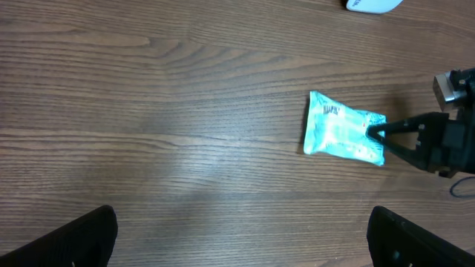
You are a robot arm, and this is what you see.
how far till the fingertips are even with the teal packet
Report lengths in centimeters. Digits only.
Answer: 23.8
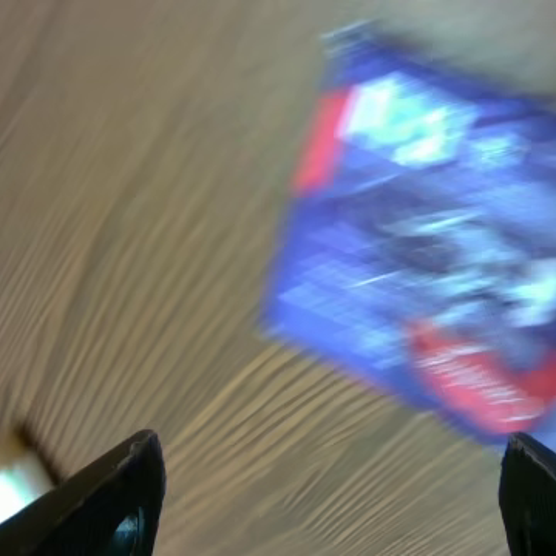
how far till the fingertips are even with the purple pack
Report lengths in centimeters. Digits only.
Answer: 9.1
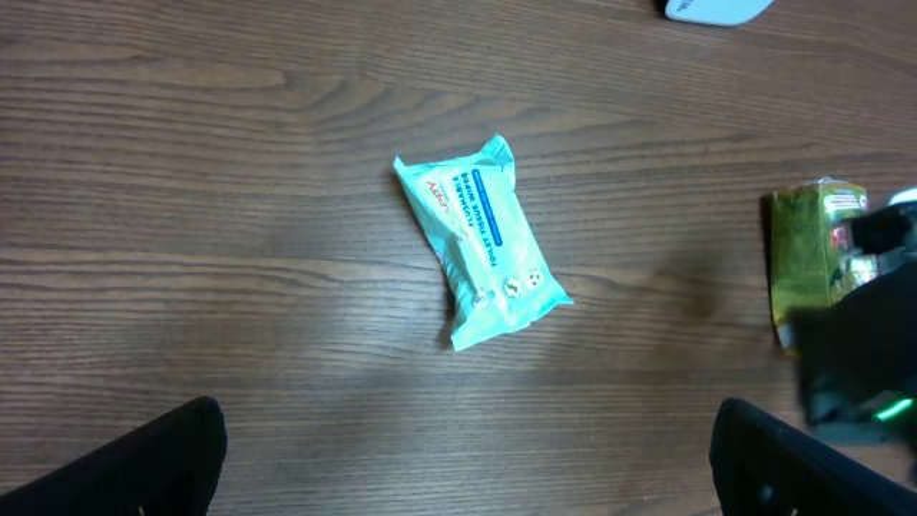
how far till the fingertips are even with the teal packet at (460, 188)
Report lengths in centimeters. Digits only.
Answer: 20.5
